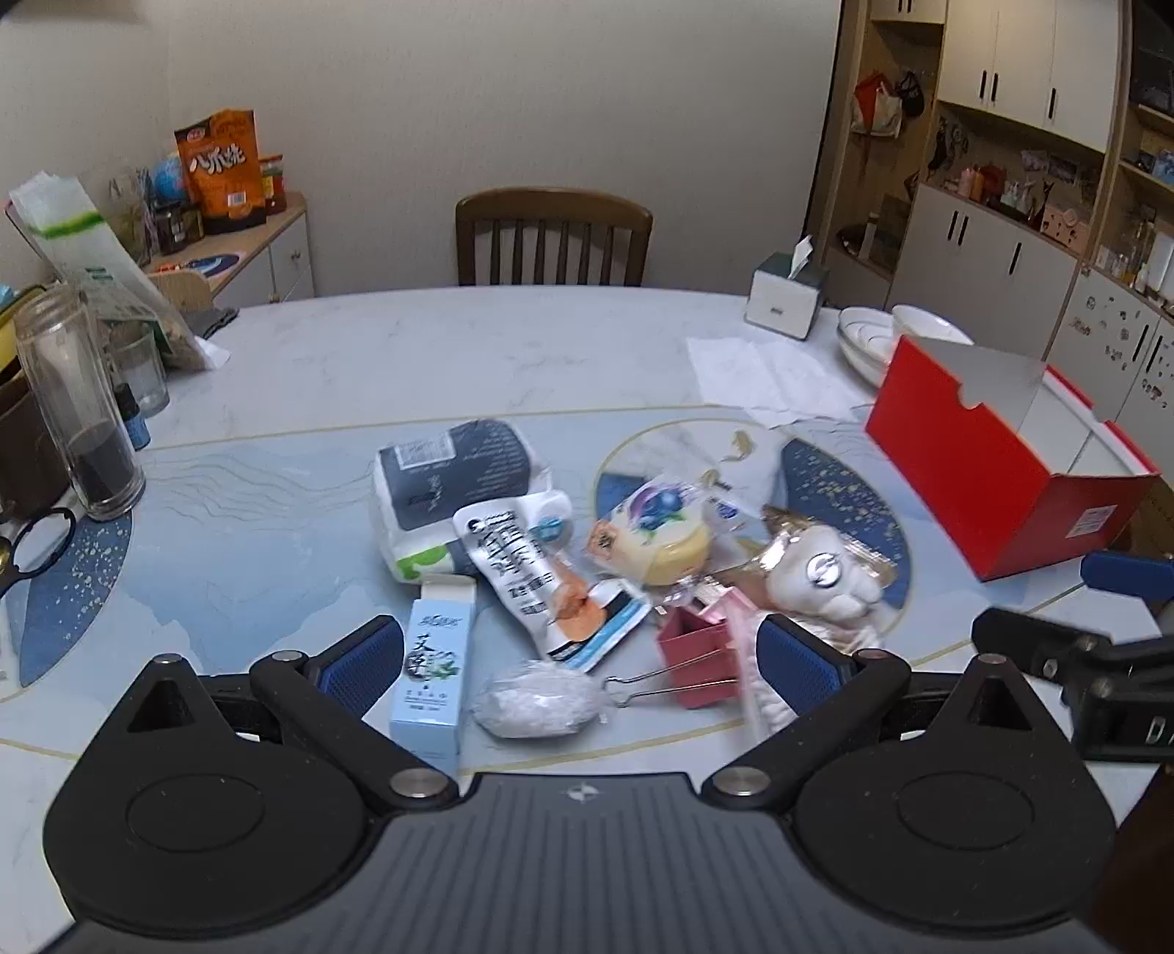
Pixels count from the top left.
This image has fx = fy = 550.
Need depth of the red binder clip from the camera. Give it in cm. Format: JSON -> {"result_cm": 24.6}
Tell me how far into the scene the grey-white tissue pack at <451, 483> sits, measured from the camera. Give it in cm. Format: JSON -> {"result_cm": 30.5}
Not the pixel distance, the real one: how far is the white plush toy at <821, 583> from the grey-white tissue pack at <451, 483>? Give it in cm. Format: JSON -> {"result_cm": 20.7}
